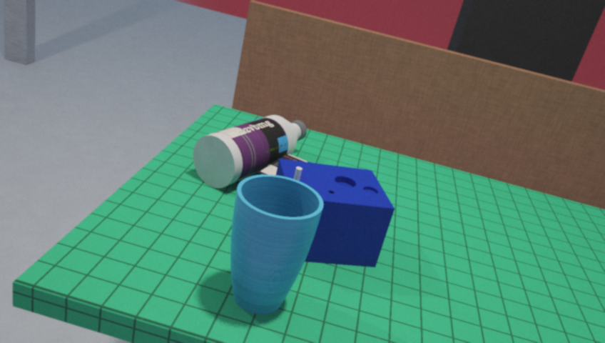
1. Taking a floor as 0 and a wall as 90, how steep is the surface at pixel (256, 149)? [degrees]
59
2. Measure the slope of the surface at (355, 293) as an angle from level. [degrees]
0
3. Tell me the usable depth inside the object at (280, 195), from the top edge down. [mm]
106
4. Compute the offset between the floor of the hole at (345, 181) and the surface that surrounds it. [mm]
8
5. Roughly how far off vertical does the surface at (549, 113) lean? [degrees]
0
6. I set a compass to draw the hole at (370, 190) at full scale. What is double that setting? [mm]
17
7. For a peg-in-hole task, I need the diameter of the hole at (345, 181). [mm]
25
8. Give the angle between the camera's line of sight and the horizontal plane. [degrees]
25
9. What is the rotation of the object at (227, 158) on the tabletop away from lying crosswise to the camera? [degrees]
57
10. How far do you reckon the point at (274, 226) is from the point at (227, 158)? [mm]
238
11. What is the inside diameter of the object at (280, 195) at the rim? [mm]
68
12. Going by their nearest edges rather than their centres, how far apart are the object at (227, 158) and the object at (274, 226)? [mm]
153
